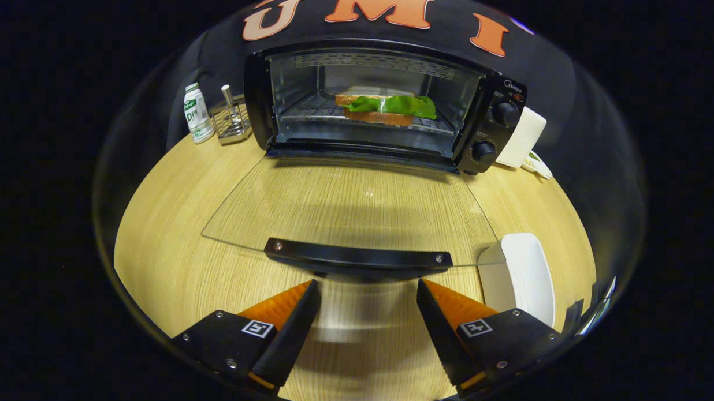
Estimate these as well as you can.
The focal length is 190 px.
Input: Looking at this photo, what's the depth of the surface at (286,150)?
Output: 8.9 in
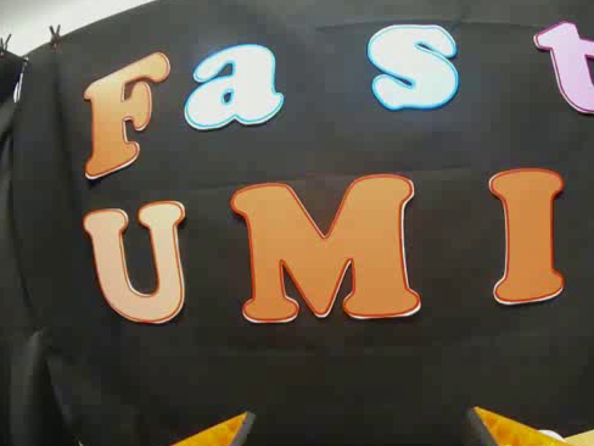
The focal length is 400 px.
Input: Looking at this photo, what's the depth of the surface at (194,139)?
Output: 34.2 in
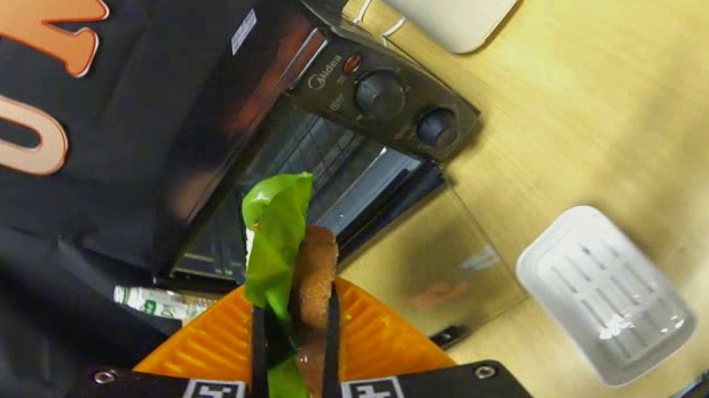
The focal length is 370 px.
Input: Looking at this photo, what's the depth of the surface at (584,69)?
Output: 10.7 in
